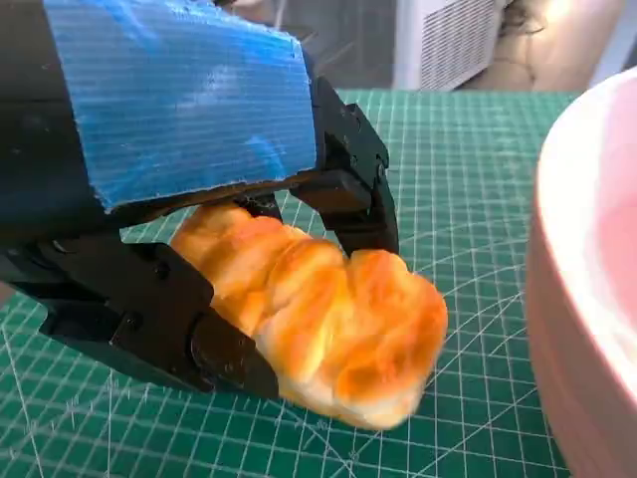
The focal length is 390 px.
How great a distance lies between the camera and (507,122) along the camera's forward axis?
26.5 centimetres

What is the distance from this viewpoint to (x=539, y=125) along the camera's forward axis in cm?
26.0

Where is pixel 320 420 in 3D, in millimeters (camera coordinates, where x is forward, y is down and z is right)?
(143, 66, 1)

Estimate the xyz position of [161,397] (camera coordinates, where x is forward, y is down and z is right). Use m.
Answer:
(0.154, 0.062, -0.062)

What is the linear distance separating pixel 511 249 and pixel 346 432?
0.386 ft

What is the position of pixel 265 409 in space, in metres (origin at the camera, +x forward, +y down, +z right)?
(0.148, 0.064, -0.020)

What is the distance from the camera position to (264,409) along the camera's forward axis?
148mm

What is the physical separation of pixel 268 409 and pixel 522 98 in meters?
0.278

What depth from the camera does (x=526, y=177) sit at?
22.5cm

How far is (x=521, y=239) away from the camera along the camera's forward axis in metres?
0.194

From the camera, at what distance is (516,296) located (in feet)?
0.564

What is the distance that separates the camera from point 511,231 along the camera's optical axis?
198 mm

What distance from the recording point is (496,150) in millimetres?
245

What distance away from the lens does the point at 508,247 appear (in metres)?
0.191
